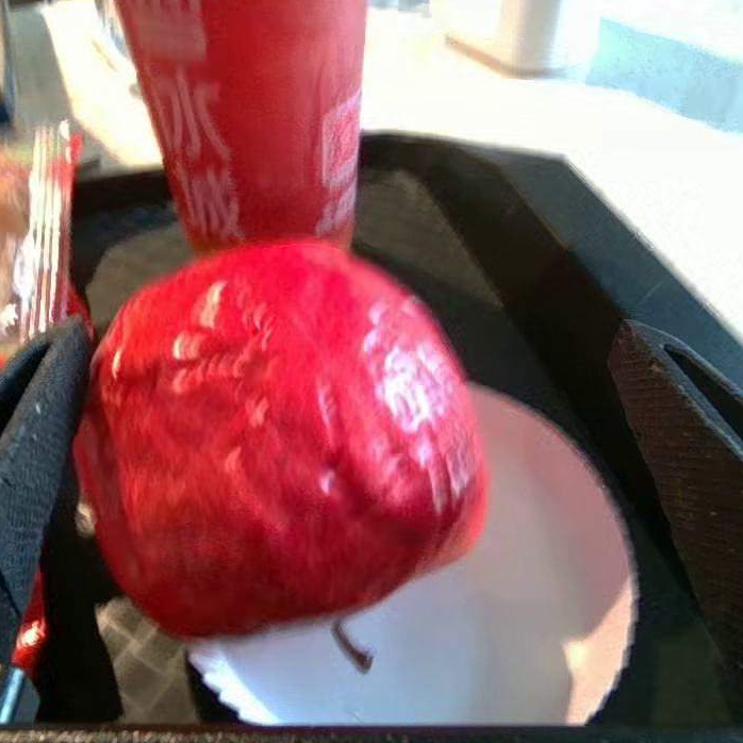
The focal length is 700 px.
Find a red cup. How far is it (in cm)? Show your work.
Position in the image: (253, 104)
Opposite edges: (149, 114), (360, 114)
Apparent size = 360 - 149 = 211 px
Real size: about 6.2 cm
Depth = focal length * real size / apparent size = 700 * 6.2 / 211 = 20.6 cm
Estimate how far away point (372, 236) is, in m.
0.28
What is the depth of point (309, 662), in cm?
14.4
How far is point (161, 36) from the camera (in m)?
0.18
